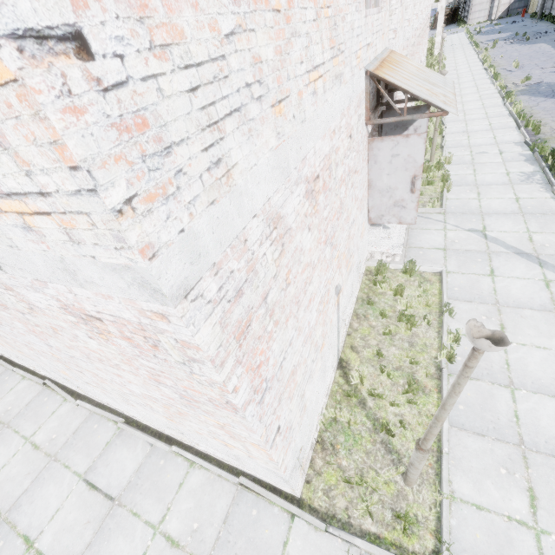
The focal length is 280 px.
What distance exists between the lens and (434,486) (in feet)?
13.5

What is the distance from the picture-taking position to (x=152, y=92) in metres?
1.30

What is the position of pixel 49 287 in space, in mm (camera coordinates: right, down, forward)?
(-1809, 79, 2205)

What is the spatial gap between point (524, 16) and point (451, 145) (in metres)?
56.7

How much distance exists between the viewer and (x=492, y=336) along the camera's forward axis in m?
2.35

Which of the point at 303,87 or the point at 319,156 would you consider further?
the point at 319,156

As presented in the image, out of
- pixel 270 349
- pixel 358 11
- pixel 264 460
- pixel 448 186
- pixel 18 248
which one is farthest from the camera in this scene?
pixel 448 186

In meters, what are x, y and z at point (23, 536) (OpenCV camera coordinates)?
(-4.35, 4.44, 4.76)

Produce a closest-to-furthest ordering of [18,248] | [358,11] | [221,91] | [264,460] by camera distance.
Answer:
1. [221,91]
2. [18,248]
3. [264,460]
4. [358,11]

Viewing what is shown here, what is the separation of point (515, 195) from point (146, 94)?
11633 mm

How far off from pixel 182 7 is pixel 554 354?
7.31m

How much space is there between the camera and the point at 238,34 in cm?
182

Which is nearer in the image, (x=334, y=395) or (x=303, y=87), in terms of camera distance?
(x=303, y=87)

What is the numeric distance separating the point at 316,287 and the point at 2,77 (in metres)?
3.45

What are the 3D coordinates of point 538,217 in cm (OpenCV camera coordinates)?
(759, -175, 808)

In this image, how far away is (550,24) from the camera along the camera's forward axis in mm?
32875

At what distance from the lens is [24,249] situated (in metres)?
1.87

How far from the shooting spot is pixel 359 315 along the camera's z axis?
6.79m

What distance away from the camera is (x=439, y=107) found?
5168mm

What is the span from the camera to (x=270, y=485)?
4559mm

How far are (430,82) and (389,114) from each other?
161cm

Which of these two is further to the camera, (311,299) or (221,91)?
(311,299)

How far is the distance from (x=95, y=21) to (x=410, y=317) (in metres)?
6.62
